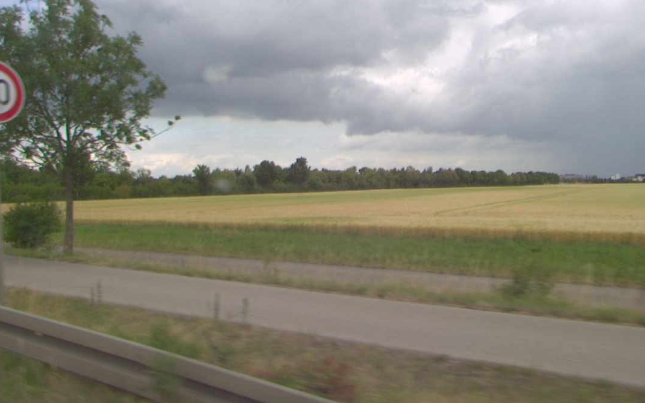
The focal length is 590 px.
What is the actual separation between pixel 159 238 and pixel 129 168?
33.9 ft

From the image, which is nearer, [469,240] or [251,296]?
[251,296]

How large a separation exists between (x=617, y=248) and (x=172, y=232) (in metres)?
19.2

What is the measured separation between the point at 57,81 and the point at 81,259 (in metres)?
3.87

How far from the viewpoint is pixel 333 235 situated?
24.0 metres

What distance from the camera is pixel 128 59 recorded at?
14.4 metres

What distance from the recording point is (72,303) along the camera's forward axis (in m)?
8.75

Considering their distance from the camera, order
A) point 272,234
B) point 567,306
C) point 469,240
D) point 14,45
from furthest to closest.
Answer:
point 272,234 > point 469,240 > point 14,45 > point 567,306

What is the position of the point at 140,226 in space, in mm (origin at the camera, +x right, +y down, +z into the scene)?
(-9511, 1236, 31789)

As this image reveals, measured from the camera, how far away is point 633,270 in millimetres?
13822

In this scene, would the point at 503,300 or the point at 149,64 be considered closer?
the point at 503,300

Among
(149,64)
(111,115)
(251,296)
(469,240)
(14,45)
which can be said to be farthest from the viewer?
(469,240)

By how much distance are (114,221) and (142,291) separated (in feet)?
89.1

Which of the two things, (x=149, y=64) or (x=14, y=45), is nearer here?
(x=14, y=45)

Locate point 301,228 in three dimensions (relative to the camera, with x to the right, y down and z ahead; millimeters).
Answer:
(-915, 1186, 26831)

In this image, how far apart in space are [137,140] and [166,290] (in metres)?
7.19

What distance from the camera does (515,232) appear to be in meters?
21.2

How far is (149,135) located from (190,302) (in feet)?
27.7

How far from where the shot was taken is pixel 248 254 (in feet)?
64.7

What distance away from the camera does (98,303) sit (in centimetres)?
861

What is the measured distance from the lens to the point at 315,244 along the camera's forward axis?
21.7 metres

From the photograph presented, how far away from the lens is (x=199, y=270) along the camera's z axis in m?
12.3

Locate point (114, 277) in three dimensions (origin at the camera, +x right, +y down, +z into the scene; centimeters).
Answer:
(-386, 137, 1135)
